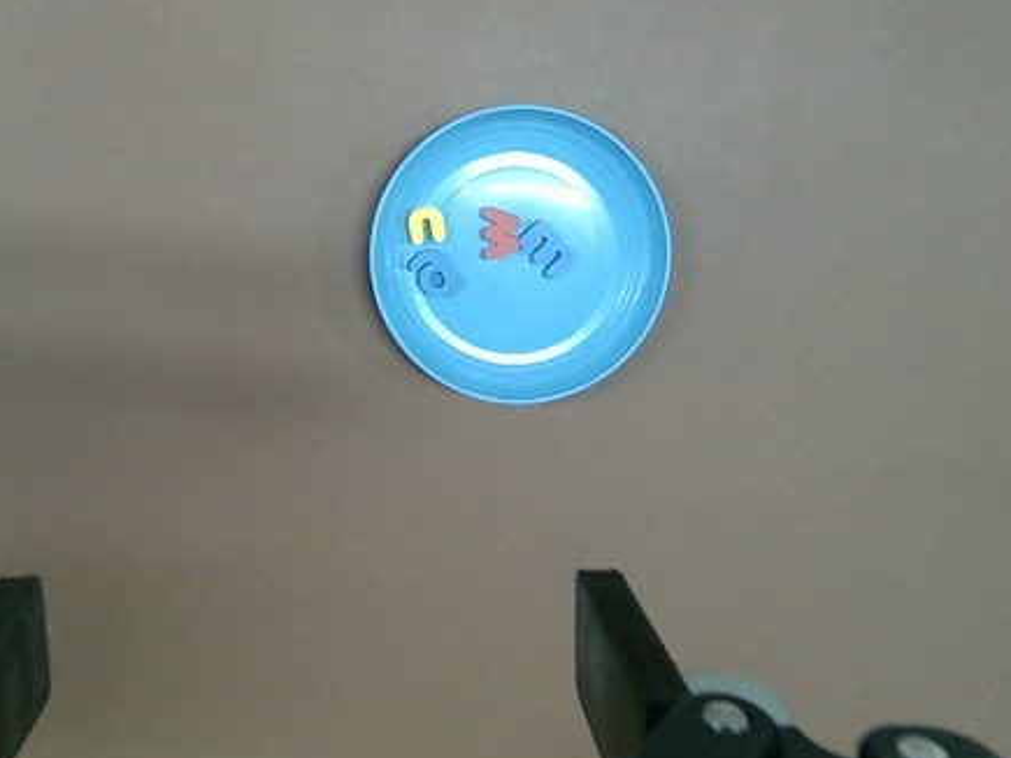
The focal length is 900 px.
Input: Estimate the blue plate's real width, not how big it looks in the image.
Output: 19.8 centimetres
